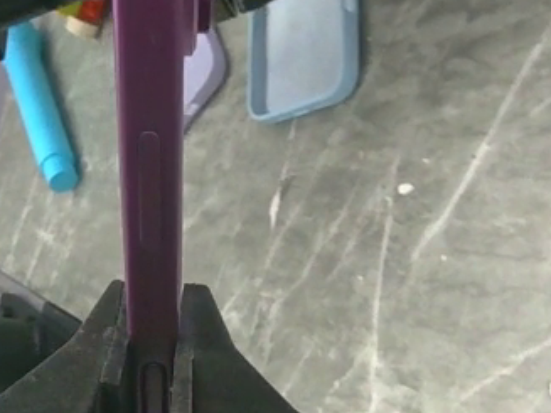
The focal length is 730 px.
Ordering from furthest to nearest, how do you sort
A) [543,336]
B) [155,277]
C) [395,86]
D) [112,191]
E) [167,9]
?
1. [112,191]
2. [395,86]
3. [543,336]
4. [155,277]
5. [167,9]

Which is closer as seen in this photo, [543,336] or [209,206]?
[543,336]

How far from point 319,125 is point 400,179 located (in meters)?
0.07

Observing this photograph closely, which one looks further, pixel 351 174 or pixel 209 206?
pixel 209 206

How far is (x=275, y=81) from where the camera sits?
0.41m

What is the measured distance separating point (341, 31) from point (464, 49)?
0.08 metres

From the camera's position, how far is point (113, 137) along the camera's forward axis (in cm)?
56.2

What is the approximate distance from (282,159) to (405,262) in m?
0.10

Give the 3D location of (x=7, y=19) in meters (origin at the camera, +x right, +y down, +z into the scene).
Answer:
(-0.119, -0.083, 0.311)

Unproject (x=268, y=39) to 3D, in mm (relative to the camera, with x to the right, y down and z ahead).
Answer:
(-5, -96, 424)

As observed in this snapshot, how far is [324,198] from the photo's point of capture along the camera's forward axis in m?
0.37

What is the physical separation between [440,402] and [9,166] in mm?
564

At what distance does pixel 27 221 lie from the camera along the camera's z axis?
670mm

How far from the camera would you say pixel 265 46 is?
423mm

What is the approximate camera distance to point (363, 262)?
1.134 ft

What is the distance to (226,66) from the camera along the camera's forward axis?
457 mm

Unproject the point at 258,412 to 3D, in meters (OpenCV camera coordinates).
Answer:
(-0.002, 0.023, 0.082)

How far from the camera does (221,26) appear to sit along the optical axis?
46.9 cm

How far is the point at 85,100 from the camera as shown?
24.28 inches

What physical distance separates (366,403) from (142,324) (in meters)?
0.24

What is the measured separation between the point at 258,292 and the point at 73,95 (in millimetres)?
328

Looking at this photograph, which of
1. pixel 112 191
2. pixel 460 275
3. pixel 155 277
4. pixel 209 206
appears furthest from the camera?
pixel 112 191

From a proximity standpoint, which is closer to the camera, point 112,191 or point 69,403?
point 69,403
